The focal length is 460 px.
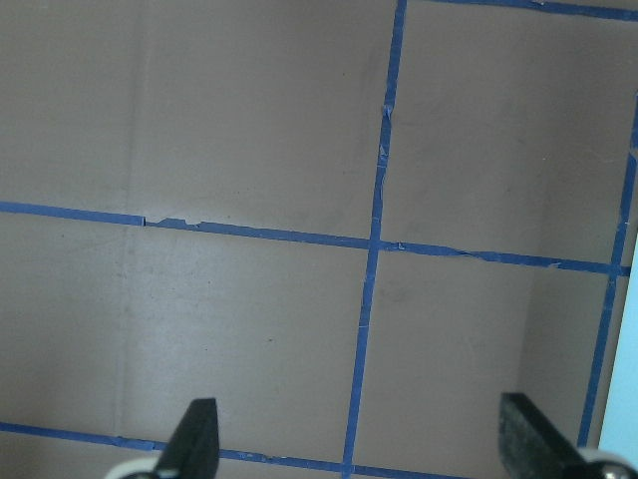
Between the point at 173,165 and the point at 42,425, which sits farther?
the point at 42,425

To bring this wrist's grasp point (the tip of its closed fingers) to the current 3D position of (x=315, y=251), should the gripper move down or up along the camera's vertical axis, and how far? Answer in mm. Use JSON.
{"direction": "up", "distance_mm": 45}

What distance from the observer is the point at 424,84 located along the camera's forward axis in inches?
17.42

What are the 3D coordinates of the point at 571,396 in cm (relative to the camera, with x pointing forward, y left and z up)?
(47.3, -25.6, -16.1)

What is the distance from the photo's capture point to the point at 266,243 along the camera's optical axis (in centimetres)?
46.6

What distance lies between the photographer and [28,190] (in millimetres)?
469

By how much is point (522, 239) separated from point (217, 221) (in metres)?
0.30

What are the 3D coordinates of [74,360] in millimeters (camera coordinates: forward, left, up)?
(489, 261, -128)

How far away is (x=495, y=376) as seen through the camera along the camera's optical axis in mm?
474

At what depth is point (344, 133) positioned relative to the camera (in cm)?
45.1

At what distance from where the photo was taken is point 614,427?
0.46 meters

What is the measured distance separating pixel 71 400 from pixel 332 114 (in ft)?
1.33

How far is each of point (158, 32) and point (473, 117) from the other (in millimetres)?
314

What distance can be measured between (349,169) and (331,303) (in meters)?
0.14

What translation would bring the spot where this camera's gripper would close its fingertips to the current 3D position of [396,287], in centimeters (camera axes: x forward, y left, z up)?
(30.6, -6.4, 0.9)

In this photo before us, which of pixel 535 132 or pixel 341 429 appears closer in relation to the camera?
pixel 535 132

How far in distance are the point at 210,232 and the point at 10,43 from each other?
0.27m

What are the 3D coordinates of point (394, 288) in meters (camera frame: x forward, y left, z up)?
(0.467, -0.074, -0.050)

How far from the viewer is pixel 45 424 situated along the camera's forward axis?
49.8cm

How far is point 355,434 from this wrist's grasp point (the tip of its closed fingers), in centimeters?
35.9

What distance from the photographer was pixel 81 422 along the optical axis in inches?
19.55

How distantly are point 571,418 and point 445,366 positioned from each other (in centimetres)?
14.2

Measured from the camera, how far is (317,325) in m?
0.47

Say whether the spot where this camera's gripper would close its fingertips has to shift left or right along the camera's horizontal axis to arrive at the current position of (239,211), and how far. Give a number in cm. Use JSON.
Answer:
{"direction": "left", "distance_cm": 9.3}
